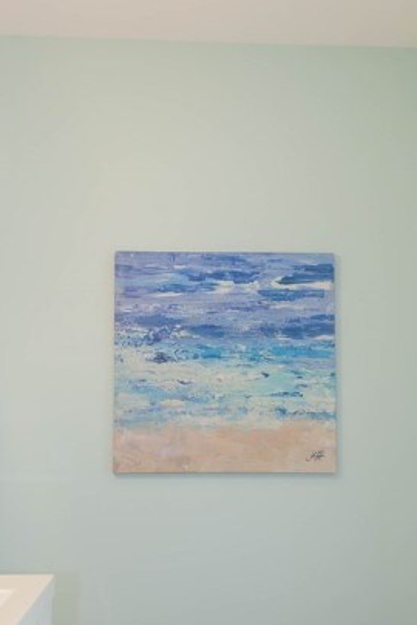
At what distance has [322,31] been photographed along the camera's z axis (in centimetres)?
300

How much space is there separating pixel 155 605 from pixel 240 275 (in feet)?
4.13

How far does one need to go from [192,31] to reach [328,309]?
1.16 meters

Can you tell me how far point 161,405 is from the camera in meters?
2.81

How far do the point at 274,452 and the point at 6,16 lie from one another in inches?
73.6

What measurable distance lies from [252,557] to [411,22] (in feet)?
6.73

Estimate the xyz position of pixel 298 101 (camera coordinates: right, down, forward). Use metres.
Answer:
(0.35, -0.81, 3.06)

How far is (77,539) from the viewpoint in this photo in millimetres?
2757

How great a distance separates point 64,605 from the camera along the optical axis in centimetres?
272

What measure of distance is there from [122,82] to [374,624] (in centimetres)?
225

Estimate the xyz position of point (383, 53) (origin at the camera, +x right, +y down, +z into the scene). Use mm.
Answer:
(680, -1001, 3107)

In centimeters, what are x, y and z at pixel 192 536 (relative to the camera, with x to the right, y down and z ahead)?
(-6, 83, 278)

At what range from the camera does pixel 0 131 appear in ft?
9.73

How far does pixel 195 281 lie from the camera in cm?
290

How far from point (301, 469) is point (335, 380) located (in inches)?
14.1

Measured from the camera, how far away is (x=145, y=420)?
2.80 metres

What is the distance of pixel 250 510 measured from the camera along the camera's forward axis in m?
2.80

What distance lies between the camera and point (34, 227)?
2.92m
